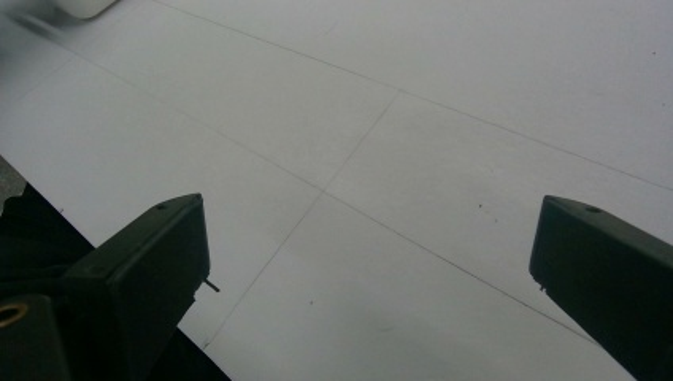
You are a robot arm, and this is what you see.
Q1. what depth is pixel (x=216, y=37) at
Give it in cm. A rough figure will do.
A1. 31 cm

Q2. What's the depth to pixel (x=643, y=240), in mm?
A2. 66 mm

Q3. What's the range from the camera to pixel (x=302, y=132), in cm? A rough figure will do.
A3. 24 cm

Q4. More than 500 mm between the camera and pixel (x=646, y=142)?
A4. no

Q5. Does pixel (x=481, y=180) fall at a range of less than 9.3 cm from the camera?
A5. no

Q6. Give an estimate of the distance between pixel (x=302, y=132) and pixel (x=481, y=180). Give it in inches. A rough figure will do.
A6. 5 in

